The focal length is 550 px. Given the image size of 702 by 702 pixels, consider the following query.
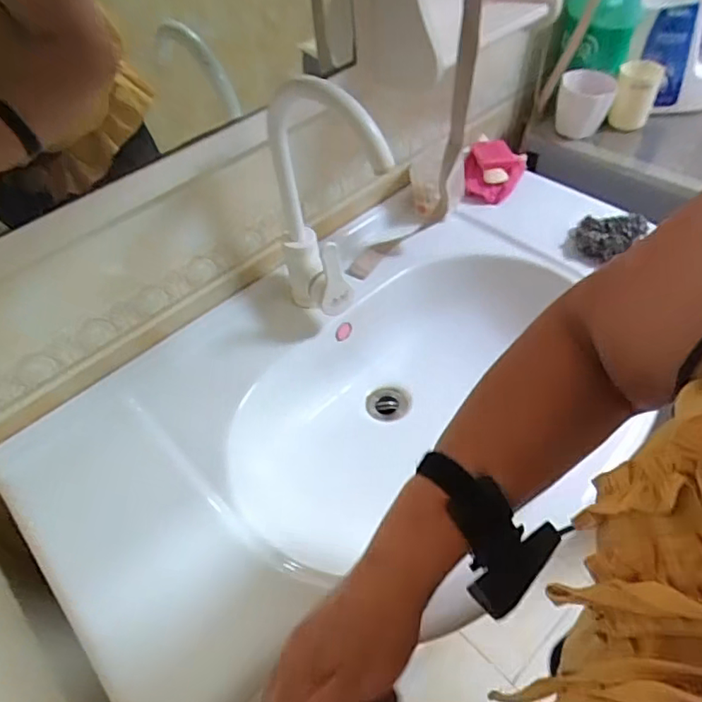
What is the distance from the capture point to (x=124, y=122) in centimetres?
125.0

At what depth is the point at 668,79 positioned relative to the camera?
954 millimetres

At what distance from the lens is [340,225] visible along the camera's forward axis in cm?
88.9

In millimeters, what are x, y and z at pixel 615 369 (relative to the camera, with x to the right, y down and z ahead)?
(165, 12, 343)

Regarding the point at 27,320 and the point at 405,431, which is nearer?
the point at 27,320

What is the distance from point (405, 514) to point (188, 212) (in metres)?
0.480

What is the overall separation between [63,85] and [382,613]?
1.072 meters

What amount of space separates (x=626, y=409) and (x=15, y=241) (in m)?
0.575

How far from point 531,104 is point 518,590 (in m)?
0.995

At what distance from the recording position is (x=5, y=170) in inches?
43.22

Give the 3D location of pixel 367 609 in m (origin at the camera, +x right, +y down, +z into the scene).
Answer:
(0.010, 0.161, 0.343)

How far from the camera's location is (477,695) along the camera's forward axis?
3.787 feet

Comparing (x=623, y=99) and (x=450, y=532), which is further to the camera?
(x=623, y=99)

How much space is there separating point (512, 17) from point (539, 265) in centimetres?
34.0

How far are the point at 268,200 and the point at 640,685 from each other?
677mm

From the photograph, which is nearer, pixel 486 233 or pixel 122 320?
pixel 122 320

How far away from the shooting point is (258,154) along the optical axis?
693 mm

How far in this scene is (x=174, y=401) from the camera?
2.263ft

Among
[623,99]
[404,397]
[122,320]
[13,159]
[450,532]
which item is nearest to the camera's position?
[450,532]

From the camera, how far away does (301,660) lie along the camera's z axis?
0.339 meters

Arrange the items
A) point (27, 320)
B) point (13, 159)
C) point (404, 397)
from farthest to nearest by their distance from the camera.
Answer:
1. point (13, 159)
2. point (404, 397)
3. point (27, 320)

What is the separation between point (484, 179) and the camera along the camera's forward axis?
934mm

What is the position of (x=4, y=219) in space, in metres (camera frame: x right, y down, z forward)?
(-0.764, -0.289, 1.213)
